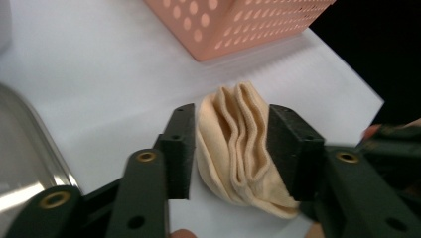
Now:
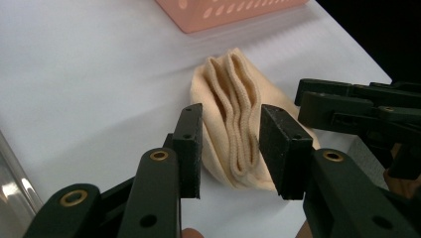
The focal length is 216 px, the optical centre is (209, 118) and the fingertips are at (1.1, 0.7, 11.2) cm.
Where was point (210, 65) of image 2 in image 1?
[221, 93]
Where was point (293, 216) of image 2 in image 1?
[293, 235]
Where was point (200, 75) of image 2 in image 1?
[209, 102]
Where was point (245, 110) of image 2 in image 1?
[252, 131]
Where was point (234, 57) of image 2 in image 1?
[243, 86]
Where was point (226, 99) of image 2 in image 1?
[233, 121]
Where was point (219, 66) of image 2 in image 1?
[229, 94]
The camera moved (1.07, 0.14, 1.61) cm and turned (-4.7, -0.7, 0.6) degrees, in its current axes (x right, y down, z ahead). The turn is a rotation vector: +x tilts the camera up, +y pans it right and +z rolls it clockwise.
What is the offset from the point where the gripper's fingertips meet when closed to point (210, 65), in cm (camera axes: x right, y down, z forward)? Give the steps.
Same point in image 1: (221, 93)
Lens distortion: small, but the shift is too small to rely on once the turn is undone
Depth ≈ 13.6 cm
Right of the camera = (x − centre x) × depth / focal length = (210 − 209) × 13.6 / 216 = 0.1 cm
Down from the camera = (y − centre y) × depth / focal length = (65 − 118) × 13.6 / 216 = -3.3 cm
From the fingertips = (right, down, depth) − fingertips = (0.1, -3.3, 13.6) − (1.1, 0.7, 11.2) = (-1.0, -4.0, 2.4) cm
Is that point where the fingertips would close? no
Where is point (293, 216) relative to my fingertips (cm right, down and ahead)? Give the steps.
Same point in image 1: (293, 235)
Lens distortion: small
Corrected for the turn = (293, 235) rotated by (4.7, 0.7, -0.6) degrees = (294, 213)
Disparity in y = 213 − 216 = -3 px, too small to triangulate
Depth ≈ 13.8 cm
Right of the camera = (x − centre x) × depth / focal length = (293 − 209) × 13.8 / 216 = 5.4 cm
Down from the camera = (y − centre y) × depth / focal length = (216 − 118) × 13.8 / 216 = 6.3 cm
From the fingertips = (right, down, depth) − fingertips = (5.4, 6.3, 13.8) − (1.1, 0.7, 11.2) = (4.3, 5.6, 2.6) cm
Is that point where the fingertips would close? no
